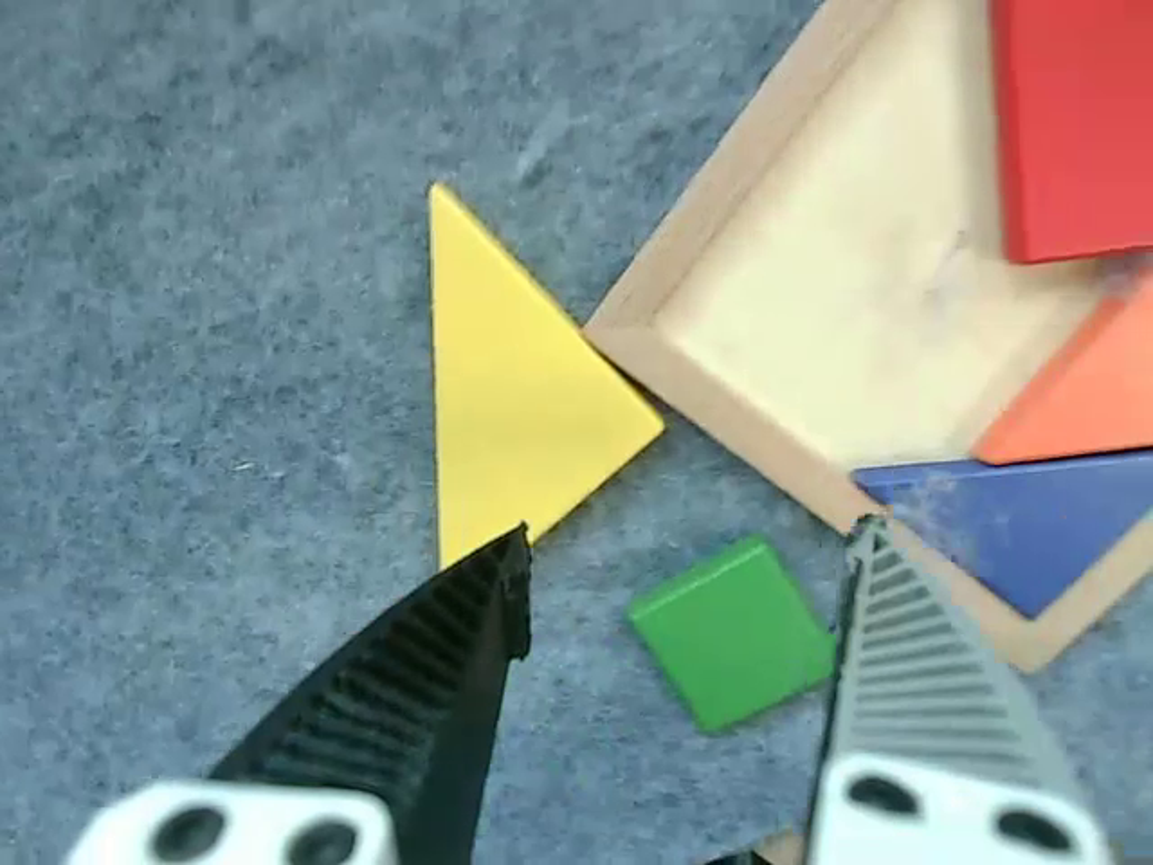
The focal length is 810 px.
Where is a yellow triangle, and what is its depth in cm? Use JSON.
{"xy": [537, 422], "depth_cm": 17.1}
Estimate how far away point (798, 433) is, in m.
0.169
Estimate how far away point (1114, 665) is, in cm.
17.7
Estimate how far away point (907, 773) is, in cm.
7.5
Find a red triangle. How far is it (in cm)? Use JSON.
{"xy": [1087, 404], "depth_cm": 15.6}
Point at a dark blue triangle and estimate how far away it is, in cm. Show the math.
Pixel: (1027, 527)
Endpoints: (1003, 467), (1011, 603)
Size in the image = sqrt((1011 - 1003)**2 + (603 - 467)**2) = 136 px
Real size ~ 2.9 cm
Distance = focal length * real size / size in the image = 810 * 2.9 / 136 = 17.3 cm
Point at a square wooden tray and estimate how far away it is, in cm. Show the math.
Pixel: (822, 305)
Endpoints: (735, 451), (991, 111)
Size in the image = sqrt((991 - 735)**2 + (451 - 111)**2) = 426 px
Real size ~ 7.9 cm
Distance = focal length * real size / size in the image = 810 * 7.9 / 426 = 15.0 cm
